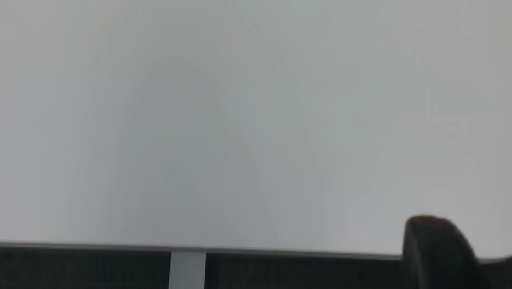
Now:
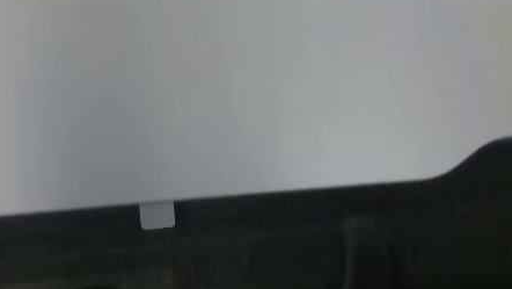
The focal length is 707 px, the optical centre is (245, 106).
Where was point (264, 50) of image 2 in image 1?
[326, 102]
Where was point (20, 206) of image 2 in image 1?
[56, 231]
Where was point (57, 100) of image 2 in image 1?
[110, 129]
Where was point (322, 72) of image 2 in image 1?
[385, 129]
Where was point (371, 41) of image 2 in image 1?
[438, 104]
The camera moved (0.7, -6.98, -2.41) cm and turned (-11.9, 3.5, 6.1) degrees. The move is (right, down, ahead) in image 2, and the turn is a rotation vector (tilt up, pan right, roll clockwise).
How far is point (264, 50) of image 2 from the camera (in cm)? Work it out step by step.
In image 1: (326, 102)
Lens distortion: small
With the camera's turn undone = (326, 102) rotated by (11.9, -3.5, -6.1) degrees = (275, -53)
Shift in y = -53 - 50 = -103 px
Pixels from centre = -53 - 106 = -159 px
Depth = (focal length * move down - pixels from centre * move ahead) / shift = (707 * (-6.98) - (-159) * (-2.41)) / (-103) = (-4934.86 - 383.19) / (-103) = -5318.05 / (-103) = 51.6 cm
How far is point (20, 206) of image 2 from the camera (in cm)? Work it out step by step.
In image 1: (56, 231)
Lens distortion: small
With the camera's turn undone = (56, 231) rotated by (11.9, -3.5, -6.1) degrees = (19, 106)
Shift in y = 106 - 206 = -100 px
Pixels from centre = 106 - 106 = 0 px
Depth = (focal length * move down - pixels from centre * move ahead) / shift = (707 * (-6.98) - 0 * (-2.41)) / (-100) = (-4934.86 - 0) / (-100) = -4934.86 / (-100) = 49.3 cm
